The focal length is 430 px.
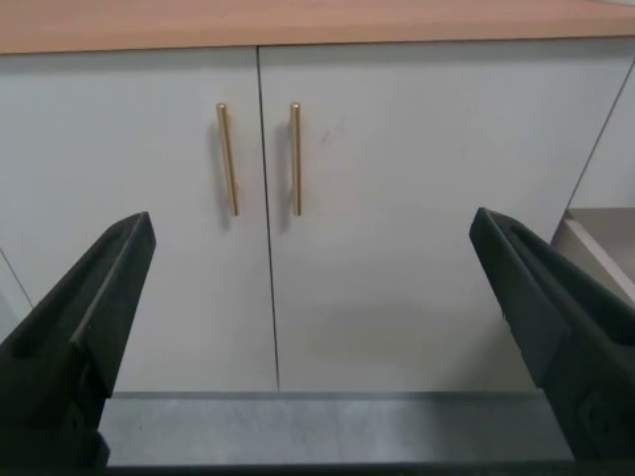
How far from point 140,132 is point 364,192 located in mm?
286

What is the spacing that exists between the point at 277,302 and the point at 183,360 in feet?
0.757

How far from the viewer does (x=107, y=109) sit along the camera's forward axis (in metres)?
0.471

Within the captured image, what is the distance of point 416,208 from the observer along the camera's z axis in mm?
595

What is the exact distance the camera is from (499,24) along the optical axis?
0.452 m

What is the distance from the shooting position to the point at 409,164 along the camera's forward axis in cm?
55.2

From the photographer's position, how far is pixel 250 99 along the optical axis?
479mm

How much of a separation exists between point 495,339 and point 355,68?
0.561 metres

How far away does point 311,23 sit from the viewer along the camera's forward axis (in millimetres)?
451

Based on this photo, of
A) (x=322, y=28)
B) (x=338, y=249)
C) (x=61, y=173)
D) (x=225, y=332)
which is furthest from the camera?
(x=225, y=332)

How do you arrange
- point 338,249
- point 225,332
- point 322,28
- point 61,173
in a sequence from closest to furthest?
point 322,28 < point 61,173 < point 338,249 < point 225,332

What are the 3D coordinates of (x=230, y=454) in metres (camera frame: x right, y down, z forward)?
(-0.177, 0.437, 0.852)

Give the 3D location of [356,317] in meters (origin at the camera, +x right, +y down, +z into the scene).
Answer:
(0.062, 0.134, 0.730)

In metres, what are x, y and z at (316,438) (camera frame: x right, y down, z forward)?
(-0.004, 0.414, 0.887)

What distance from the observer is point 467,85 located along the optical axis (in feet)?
1.612

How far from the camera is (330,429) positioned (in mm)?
903

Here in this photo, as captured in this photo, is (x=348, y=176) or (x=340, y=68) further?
(x=348, y=176)

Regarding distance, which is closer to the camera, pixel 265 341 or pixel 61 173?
pixel 61 173

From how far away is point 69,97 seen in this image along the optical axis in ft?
1.506

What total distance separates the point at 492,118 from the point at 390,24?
17.0cm

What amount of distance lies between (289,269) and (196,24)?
349 mm

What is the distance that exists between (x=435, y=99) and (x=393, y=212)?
0.519ft
